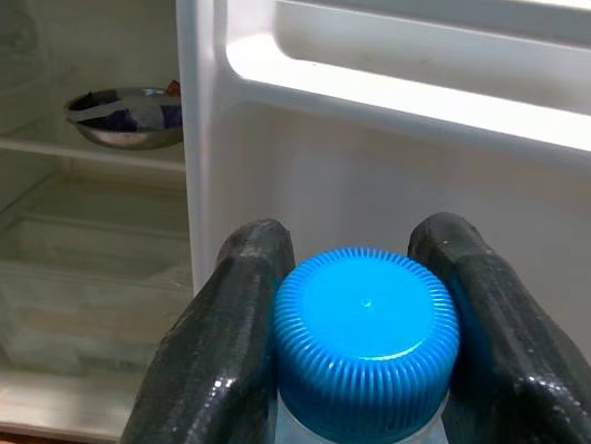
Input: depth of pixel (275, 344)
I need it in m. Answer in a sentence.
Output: The estimated depth of pixel (275, 344) from the camera is 0.068 metres.
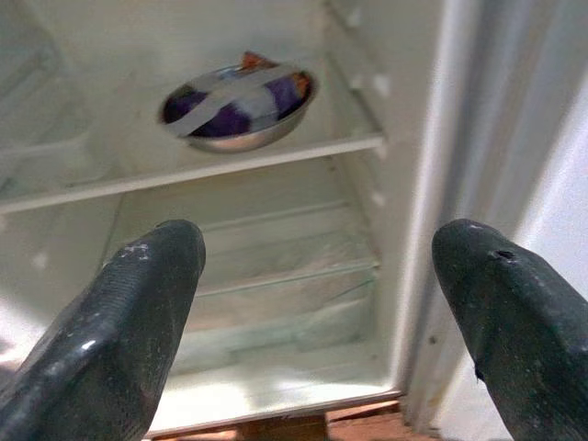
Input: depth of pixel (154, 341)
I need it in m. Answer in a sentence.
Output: The estimated depth of pixel (154, 341) from the camera is 0.070 metres.
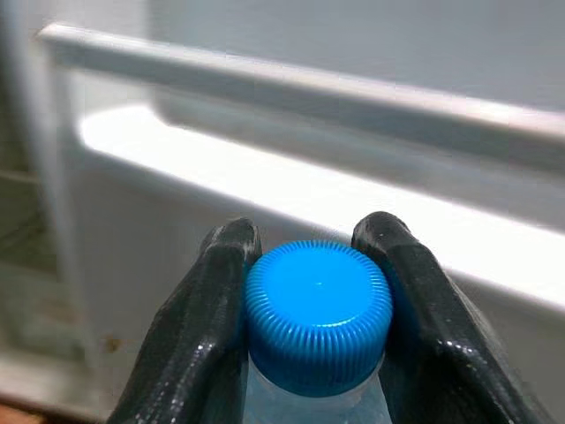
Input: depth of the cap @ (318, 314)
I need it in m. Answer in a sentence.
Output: The estimated depth of the cap @ (318, 314) from the camera is 0.063 metres.
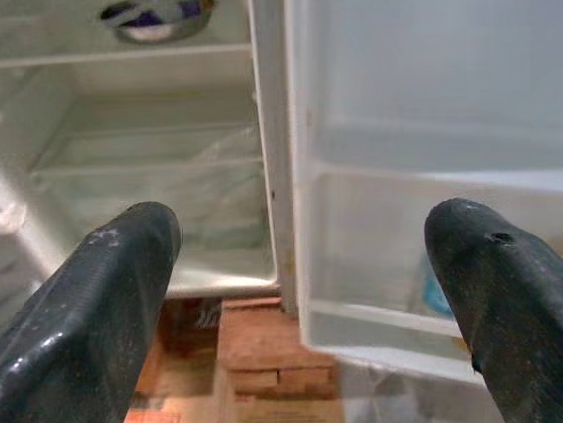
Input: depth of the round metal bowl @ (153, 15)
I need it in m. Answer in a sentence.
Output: The estimated depth of the round metal bowl @ (153, 15) from the camera is 0.531 metres.
